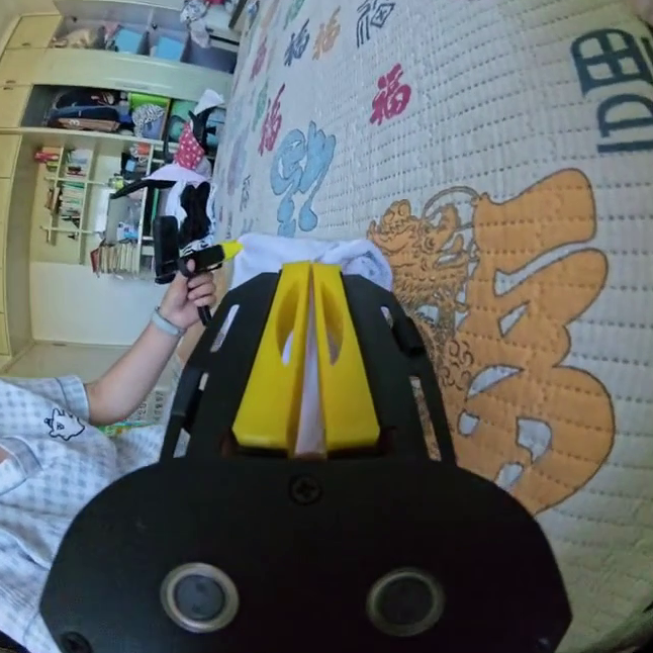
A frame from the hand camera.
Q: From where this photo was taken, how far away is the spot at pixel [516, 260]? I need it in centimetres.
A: about 10.4 centimetres
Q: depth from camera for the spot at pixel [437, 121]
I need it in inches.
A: about 5.0 inches
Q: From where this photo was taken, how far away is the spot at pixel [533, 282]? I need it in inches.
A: about 3.9 inches
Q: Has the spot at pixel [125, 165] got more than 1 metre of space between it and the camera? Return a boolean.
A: true
